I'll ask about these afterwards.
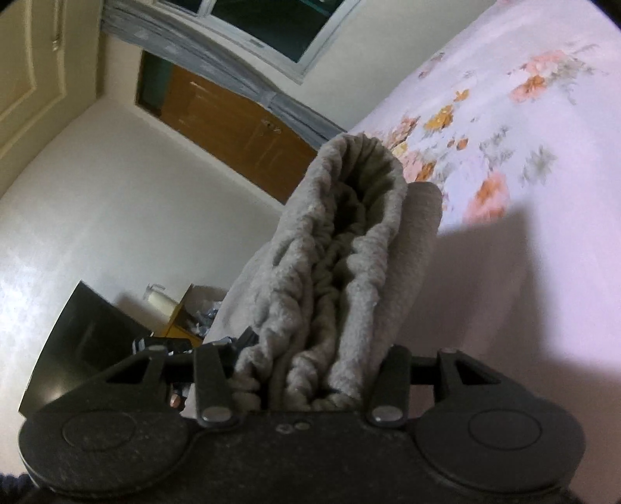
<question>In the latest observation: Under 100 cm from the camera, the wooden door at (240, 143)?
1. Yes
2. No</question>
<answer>2</answer>
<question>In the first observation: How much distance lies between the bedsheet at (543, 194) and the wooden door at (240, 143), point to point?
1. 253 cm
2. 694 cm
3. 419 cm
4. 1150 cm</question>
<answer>1</answer>
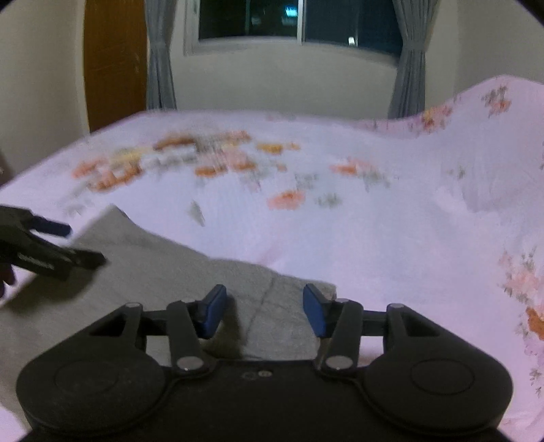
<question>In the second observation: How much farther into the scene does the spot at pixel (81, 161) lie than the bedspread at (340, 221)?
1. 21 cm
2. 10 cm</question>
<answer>1</answer>
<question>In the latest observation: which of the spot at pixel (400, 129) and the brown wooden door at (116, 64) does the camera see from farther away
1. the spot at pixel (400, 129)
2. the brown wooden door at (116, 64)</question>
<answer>2</answer>
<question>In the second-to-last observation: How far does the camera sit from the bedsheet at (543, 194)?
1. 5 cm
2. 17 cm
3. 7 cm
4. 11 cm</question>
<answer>2</answer>
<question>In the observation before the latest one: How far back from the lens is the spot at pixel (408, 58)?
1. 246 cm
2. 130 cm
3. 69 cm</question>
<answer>2</answer>
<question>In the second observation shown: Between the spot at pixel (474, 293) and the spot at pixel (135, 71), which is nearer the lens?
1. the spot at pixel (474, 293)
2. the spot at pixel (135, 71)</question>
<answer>1</answer>
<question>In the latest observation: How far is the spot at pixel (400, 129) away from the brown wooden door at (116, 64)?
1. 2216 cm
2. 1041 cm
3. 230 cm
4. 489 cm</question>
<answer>3</answer>
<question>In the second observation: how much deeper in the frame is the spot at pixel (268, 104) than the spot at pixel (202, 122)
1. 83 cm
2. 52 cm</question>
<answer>1</answer>
